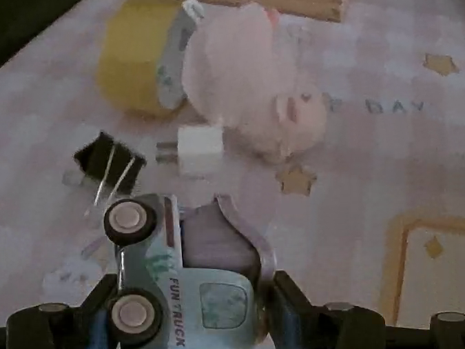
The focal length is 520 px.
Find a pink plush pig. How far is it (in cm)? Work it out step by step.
Pixel: (251, 88)
Edges: (209, 14), (289, 157)
Size in the image = √((289 - 209)² + (157 - 14)²) = 164 px
Physical size ≈ 10.8 cm
Depth = focal length × physical size / size in the image = 520 × 10.8 / 164 = 34.2 cm
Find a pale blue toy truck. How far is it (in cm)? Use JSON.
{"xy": [179, 305], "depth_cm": 11.5}
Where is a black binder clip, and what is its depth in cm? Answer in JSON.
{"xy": [108, 161], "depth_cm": 30.7}
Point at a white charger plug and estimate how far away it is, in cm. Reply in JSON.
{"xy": [200, 150], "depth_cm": 32.1}
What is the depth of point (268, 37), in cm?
32.8
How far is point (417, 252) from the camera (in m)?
0.277
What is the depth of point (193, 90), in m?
0.339
